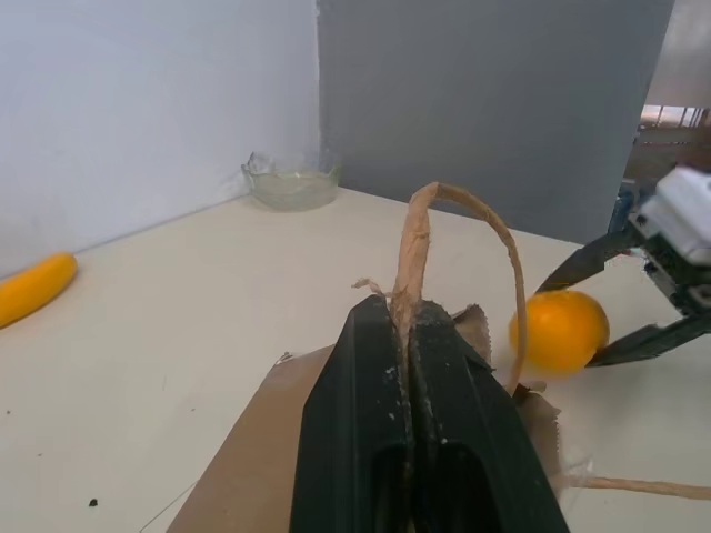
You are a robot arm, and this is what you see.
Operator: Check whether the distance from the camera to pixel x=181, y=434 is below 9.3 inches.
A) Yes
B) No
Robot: B
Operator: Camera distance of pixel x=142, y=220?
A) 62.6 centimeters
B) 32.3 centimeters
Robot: A
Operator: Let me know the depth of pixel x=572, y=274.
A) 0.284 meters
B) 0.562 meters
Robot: A
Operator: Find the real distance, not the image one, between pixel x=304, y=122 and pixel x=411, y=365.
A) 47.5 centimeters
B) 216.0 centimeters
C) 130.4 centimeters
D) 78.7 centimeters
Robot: D
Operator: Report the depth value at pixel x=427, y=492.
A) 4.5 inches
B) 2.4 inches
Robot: B
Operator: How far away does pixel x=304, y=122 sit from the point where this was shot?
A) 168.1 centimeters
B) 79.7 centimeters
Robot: B
